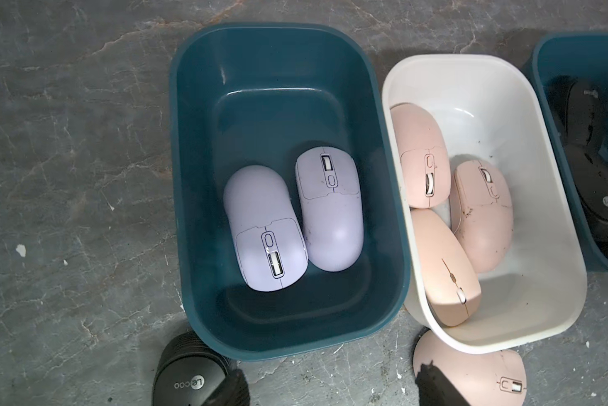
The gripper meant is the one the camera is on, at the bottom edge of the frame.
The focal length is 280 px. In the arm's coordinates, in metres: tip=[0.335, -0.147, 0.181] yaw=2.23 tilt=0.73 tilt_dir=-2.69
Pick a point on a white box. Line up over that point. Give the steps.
White box: pixel (497, 77)
Going straight down, the gripper lands at: (307, 345)
Gap right in the picture ~ 0.188 m
Gap up in the picture ~ 0.233 m
Picture right, in the arm's axes = (cos(yaw), sin(yaw)) = (cos(2.23), sin(2.23)) = (-0.612, 0.790)
Picture up, in the arm's axes = (-sin(yaw), cos(yaw)) = (-0.790, -0.612)
Move = gap right * picture right + gap up * picture up = 0.188 * (-0.612, 0.790) + 0.233 * (-0.790, -0.612) = (-0.299, 0.006) m
New position = tip + move = (0.335, -0.147) + (-0.299, 0.006) = (0.036, -0.141) m
Length of the move = sqrt((-0.299)**2 + 0.006**2) = 0.299 m
Already lined up (within 0.02 m)? 0.299 >= 0.02, so no
